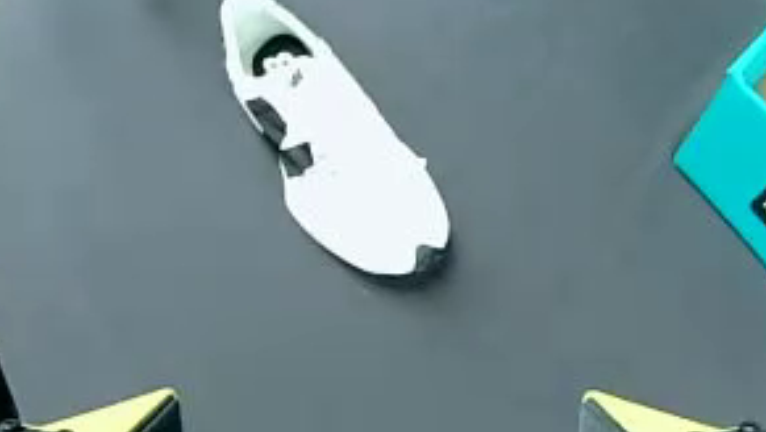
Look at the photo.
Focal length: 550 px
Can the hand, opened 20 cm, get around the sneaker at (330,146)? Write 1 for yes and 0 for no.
1

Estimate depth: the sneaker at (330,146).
444 mm

